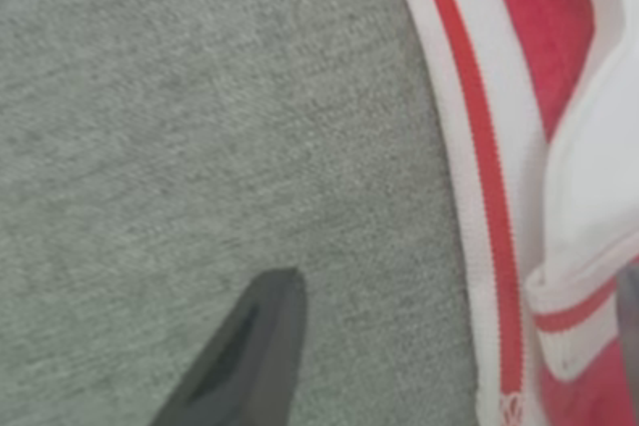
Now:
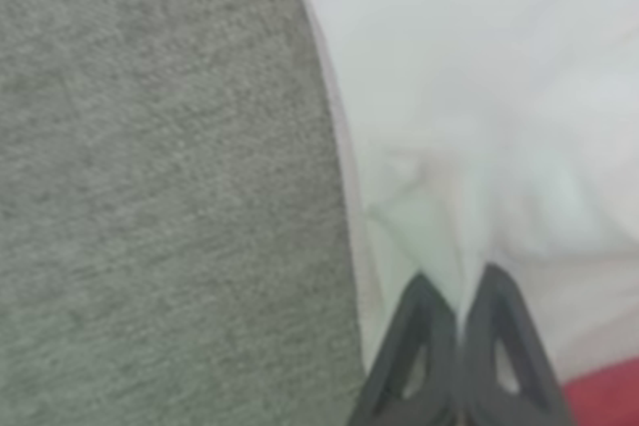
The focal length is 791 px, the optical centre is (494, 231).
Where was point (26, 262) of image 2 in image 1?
[182, 233]
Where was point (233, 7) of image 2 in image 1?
[353, 17]
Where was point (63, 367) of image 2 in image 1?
[213, 322]
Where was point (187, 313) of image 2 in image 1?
[318, 278]
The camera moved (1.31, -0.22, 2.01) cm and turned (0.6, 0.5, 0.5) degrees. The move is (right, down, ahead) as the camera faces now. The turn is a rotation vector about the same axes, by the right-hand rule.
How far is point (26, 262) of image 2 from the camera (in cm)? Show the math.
Same point in image 1: (182, 233)
Lens distortion: small
Without the rotation = (182, 233) rotated by (-0.6, -0.5, -0.5) degrees = (174, 244)
Disparity in x = 174 - 26 = 148 px
Pixels from centre = 174 - 494 = -320 px
Depth = (focal length * move right - pixels from centre * move ahead) / disparity = (791 * 1.31 - (-320) * 2.01) / 148 = (1036.21 - (-643.2)) / 148 = 1679.41 / 148 = 11.3 cm
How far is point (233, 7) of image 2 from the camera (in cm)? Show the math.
Same point in image 1: (353, 17)
Lens distortion: small
Without the rotation = (353, 17) rotated by (-0.6, -0.5, -0.5) degrees = (344, 27)
Disparity in x = 344 - 233 = 111 px
Pixels from centre = 344 - 494 = -150 px
Depth = (focal length * move right - pixels from centre * move ahead) / disparity = (791 * 1.31 - (-150) * 2.01) / 111 = (1036.21 - (-301.5)) / 111 = 1337.71 / 111 = 12.1 cm
